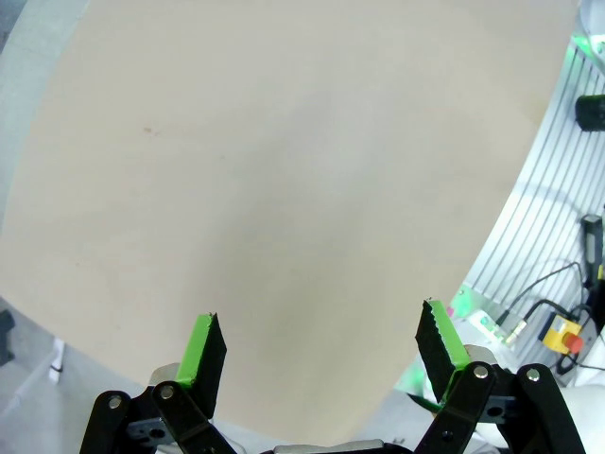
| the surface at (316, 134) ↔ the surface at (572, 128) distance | 58.8 centimeters |
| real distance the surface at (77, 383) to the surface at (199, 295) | 162.7 centimeters |
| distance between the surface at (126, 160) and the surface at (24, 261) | 22.7 centimeters |
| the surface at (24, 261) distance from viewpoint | 37.1 centimeters |
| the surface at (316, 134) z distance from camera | 36.8 centimeters |
